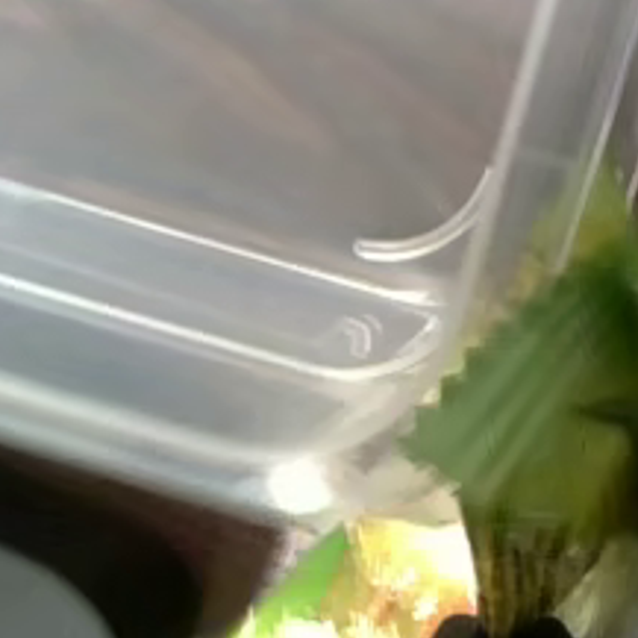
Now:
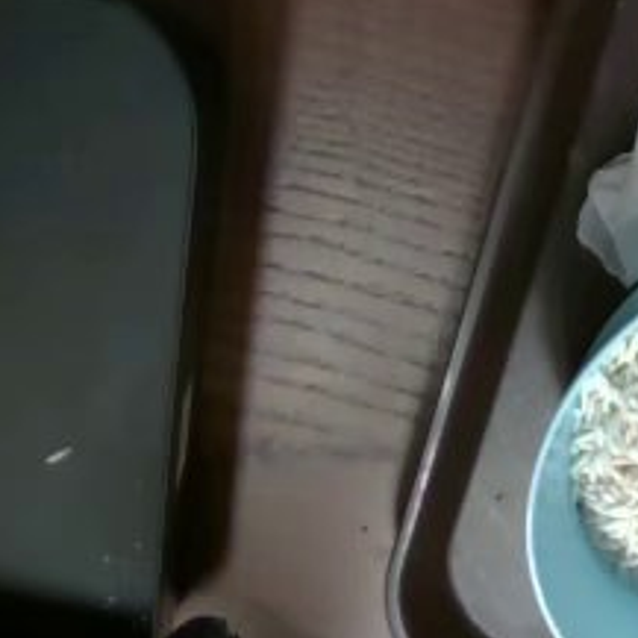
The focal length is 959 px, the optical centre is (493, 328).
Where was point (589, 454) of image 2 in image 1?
out of view
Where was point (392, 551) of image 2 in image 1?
out of view
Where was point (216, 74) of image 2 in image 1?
[192, 602]
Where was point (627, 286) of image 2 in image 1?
out of view
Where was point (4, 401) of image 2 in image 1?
out of view
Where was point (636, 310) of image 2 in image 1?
out of view
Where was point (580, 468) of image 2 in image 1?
out of view
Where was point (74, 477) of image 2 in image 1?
out of view
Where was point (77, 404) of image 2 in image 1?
out of view
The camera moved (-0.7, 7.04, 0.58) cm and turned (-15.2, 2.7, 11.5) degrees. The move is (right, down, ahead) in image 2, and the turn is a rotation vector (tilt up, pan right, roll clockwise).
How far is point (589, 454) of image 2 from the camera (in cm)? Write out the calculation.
In image 1: out of view, so can't triangulate
Depth ≈ 21.3 cm
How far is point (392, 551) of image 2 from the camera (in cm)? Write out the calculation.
In image 1: out of view, so can't triangulate
Depth ≈ 23.9 cm
